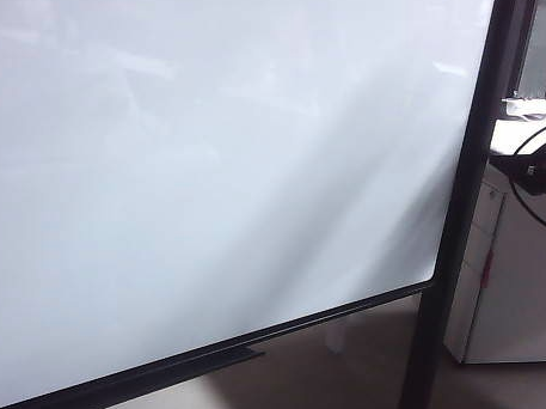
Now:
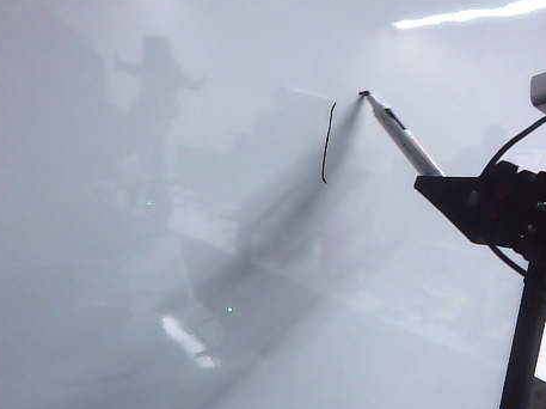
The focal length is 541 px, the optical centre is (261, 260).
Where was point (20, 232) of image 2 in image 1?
out of view
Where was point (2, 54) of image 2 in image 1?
out of view
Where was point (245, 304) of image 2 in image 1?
out of view
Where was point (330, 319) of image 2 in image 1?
out of view
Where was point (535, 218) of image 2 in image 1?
moved
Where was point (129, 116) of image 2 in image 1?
out of view
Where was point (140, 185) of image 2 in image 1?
out of view
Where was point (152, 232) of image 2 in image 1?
out of view
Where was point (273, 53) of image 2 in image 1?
out of view
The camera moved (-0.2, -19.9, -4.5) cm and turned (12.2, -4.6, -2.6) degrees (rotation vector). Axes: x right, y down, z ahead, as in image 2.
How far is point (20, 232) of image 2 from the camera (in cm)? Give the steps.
In image 1: out of view, so can't triangulate
Estimated depth: about 32.6 cm
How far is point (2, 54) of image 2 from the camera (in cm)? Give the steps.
In image 1: out of view, so can't triangulate
Estimated depth: about 30.2 cm
